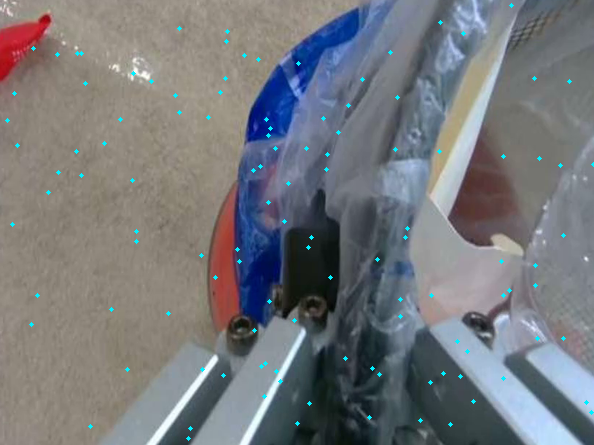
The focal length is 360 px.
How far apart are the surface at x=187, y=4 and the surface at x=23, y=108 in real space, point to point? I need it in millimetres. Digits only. 241
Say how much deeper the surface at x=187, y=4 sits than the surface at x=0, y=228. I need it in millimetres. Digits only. 163
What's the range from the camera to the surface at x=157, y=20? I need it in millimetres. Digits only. 494
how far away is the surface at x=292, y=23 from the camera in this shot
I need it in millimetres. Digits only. 609
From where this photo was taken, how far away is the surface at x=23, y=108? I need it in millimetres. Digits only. 395
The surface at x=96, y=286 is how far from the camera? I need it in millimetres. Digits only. 383
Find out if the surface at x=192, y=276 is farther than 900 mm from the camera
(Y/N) N
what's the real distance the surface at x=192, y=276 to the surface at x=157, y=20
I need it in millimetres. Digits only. 276
